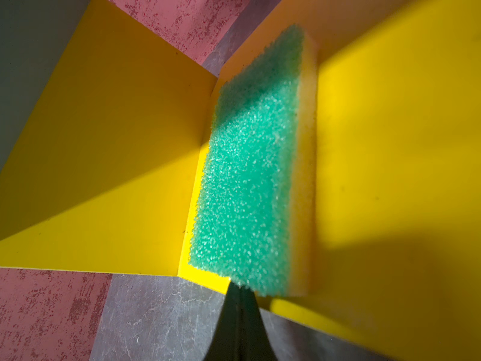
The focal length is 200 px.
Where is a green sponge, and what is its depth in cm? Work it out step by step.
Pixel: (241, 241)
Edges: (241, 285), (288, 27)
Size in the image = √((288 − 241)² + (285 − 27)²) = 262 px
Real size ≈ 11.9 cm
Depth = focal length × real size ÷ size in the image = 200 × 11.9 ÷ 262 = 9.1 cm
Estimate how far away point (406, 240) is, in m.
0.060
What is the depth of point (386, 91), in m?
0.076
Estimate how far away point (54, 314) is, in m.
0.397
